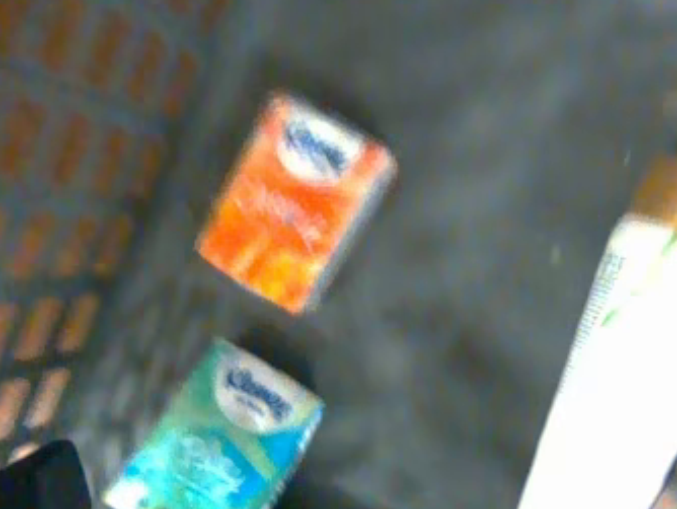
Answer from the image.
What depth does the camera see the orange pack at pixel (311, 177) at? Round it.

Depth: 0.26 meters.

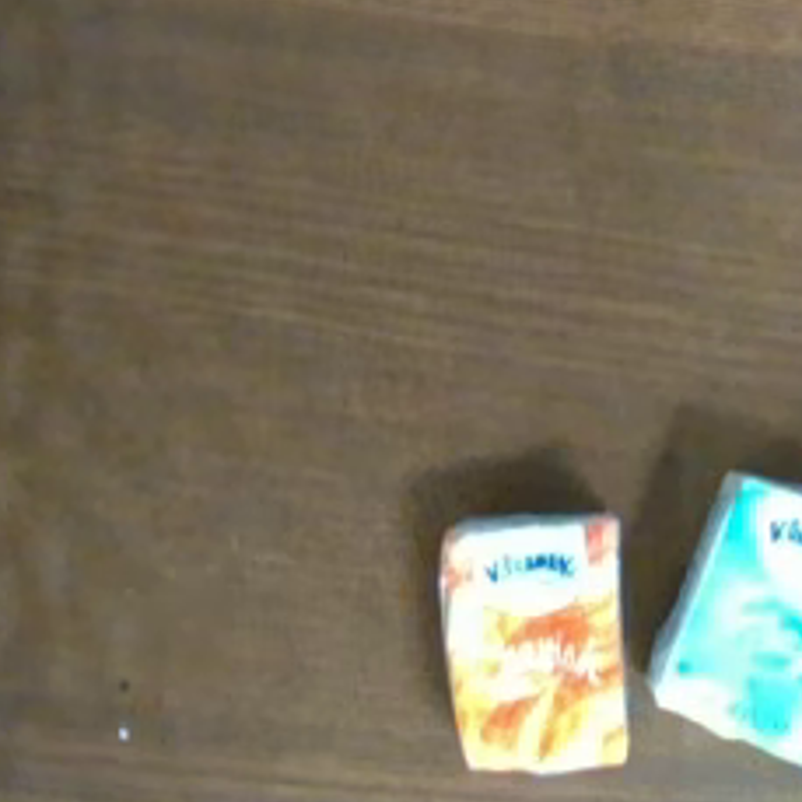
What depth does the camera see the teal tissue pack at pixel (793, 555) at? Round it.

Depth: 0.34 meters.

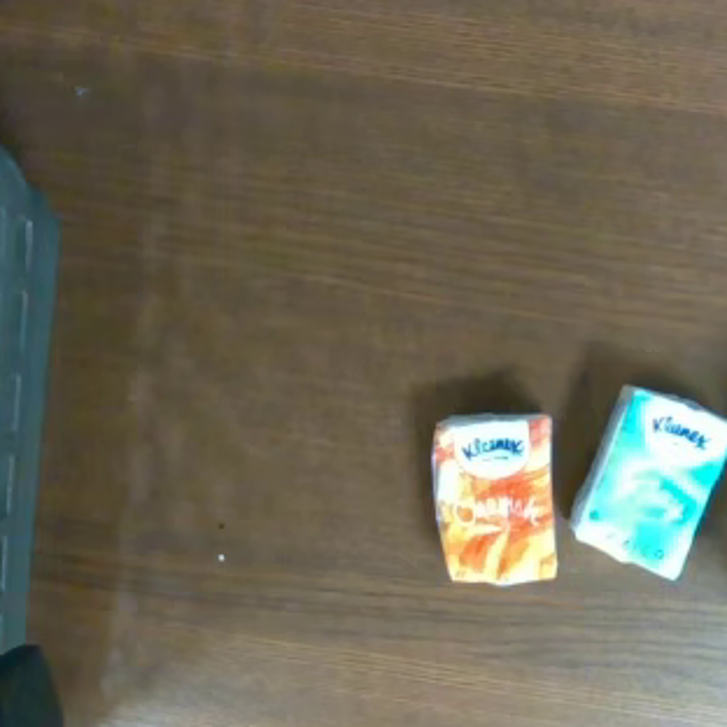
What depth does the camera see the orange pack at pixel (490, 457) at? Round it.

Depth: 0.35 meters.

